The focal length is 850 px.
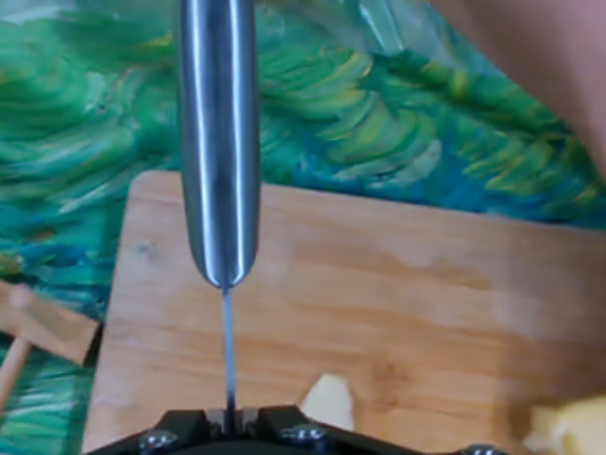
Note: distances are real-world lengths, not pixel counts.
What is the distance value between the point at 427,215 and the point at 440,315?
1.99 inches

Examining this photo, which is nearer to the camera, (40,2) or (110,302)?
(110,302)

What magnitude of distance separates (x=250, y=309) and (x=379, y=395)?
7.3 centimetres

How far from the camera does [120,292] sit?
1.365 feet

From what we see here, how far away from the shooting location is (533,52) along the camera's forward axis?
1.108 ft

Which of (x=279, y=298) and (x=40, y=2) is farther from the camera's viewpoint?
(x=40, y=2)

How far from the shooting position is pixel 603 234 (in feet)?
1.435

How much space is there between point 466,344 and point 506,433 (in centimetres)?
4.4

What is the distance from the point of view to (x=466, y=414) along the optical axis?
16.28 inches

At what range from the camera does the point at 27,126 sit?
1.450ft

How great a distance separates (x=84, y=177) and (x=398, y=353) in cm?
18.2

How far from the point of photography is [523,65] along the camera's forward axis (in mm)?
345

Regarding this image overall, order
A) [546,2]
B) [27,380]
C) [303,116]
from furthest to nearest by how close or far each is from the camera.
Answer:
[303,116] → [27,380] → [546,2]

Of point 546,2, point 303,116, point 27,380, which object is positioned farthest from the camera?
point 303,116

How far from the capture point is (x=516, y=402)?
1.366ft

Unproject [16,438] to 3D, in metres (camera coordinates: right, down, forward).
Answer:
(-0.137, 0.101, 0.405)

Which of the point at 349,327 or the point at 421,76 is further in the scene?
the point at 421,76

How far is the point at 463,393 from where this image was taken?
0.416 m

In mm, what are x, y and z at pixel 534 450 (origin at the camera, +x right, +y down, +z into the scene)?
(106, 102, 407)

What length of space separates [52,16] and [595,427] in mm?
338

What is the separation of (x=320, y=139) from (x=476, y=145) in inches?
3.19

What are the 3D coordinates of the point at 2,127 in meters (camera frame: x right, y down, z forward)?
(-0.159, -0.052, 0.441)

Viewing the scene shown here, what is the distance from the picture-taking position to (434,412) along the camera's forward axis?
41.3 cm
